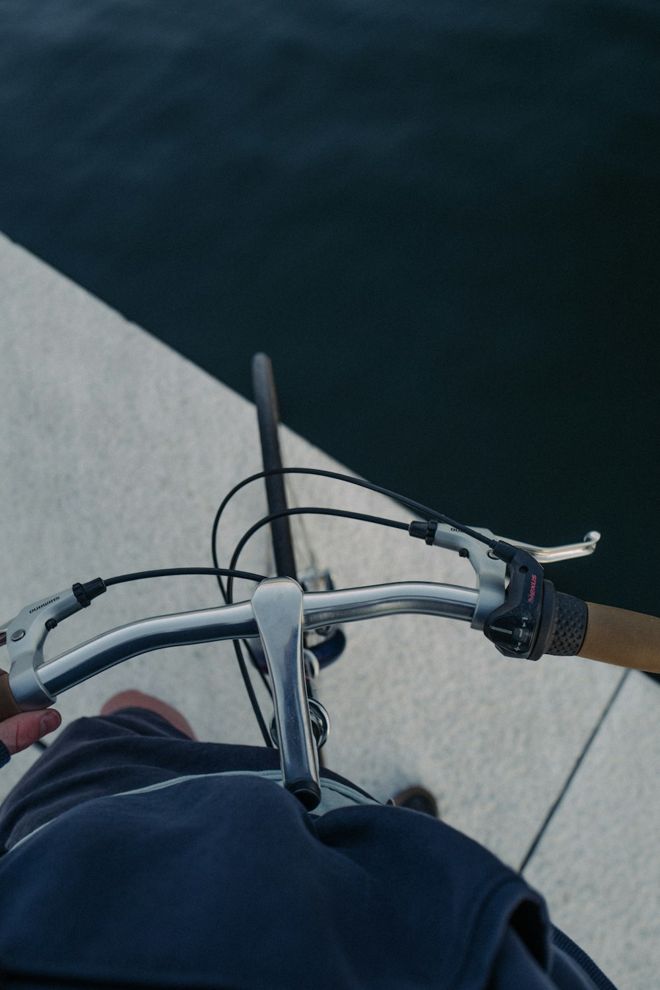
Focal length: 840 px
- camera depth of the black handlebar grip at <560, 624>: 533 mm.
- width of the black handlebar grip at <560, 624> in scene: 41 mm.
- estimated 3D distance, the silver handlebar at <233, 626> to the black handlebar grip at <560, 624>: 211 mm.
